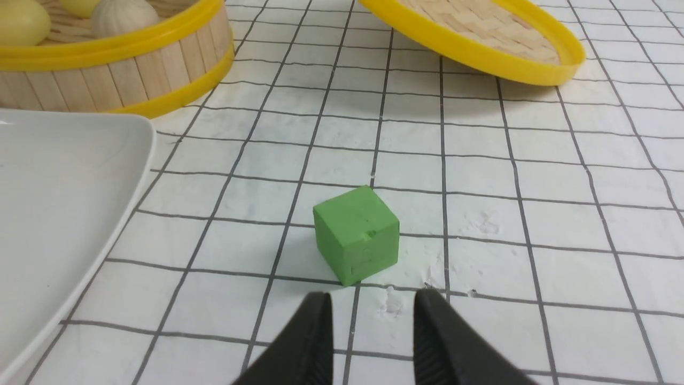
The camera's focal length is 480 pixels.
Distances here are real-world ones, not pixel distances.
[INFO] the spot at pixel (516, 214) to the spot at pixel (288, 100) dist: 202 millimetres
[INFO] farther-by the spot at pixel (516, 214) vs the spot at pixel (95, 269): 56 millimetres
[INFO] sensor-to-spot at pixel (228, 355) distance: 231 millimetres
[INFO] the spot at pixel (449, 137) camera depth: 358 millimetres
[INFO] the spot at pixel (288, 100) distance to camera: 395 millimetres
